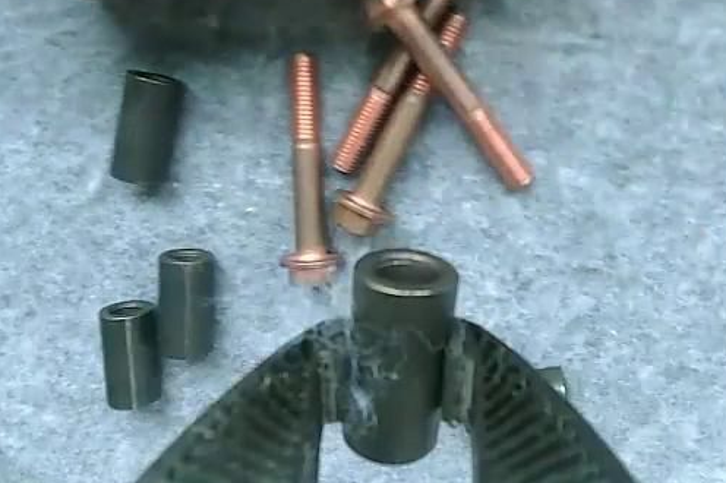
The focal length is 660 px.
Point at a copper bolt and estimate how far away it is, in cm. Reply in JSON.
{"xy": [312, 265], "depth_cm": 21.0}
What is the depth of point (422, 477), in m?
0.236
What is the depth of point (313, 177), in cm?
21.1
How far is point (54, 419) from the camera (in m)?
0.250
